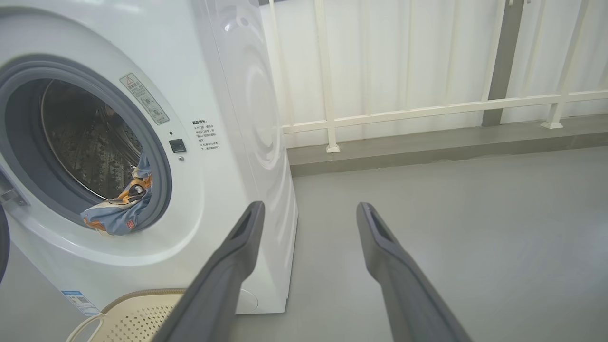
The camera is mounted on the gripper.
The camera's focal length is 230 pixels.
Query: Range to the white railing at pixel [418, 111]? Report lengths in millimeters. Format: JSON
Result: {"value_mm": 1182}
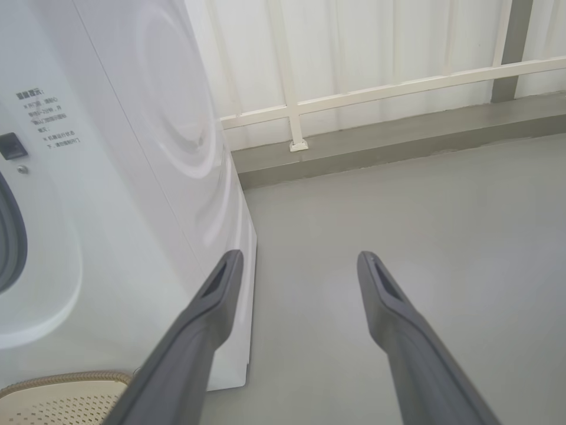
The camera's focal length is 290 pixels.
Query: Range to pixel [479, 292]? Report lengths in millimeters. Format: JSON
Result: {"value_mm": 583}
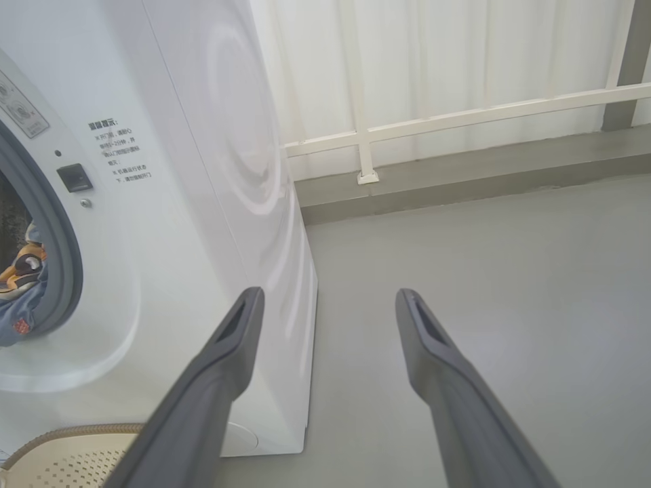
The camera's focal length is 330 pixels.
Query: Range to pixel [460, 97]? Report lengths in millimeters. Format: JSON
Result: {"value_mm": 1108}
